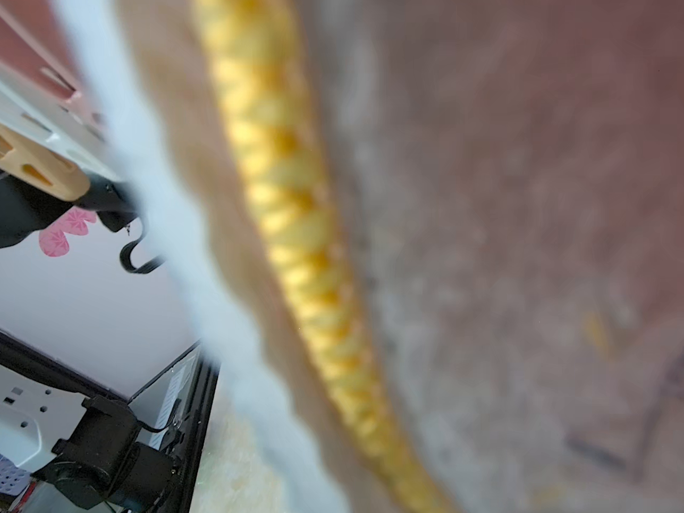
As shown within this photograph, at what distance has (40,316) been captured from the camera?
0.76 meters

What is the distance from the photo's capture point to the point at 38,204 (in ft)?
0.87

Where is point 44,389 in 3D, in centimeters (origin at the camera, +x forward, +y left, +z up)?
(45.2, 32.3, -13.6)

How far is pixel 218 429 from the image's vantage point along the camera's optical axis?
547 millimetres

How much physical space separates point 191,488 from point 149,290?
0.38 m

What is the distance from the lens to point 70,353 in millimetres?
797

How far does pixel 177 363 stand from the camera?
0.80m

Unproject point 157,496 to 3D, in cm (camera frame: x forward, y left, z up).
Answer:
(50.0, 22.7, -28.3)

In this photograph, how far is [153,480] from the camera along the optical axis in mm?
500

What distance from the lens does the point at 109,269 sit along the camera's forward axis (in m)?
0.73

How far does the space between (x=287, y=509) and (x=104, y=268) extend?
0.56 meters

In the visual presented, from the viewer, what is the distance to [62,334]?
0.78 m

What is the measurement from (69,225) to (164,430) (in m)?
0.37

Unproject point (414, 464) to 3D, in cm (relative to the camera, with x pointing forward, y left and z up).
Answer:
(6.4, -1.3, -3.5)

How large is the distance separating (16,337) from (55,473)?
0.44 meters

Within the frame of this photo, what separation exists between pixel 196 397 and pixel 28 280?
0.37 m

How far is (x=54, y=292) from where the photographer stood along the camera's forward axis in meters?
0.74
